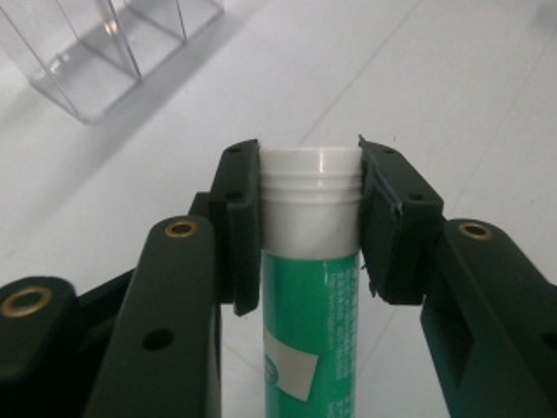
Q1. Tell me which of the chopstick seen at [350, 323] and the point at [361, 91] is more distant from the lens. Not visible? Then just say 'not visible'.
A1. not visible

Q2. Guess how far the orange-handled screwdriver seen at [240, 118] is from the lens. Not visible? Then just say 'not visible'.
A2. not visible

Q3. Point to a green tube, then give the depth in inches. Not visible? Then just say 'not visible'.
A3. [310, 331], 3.3 inches

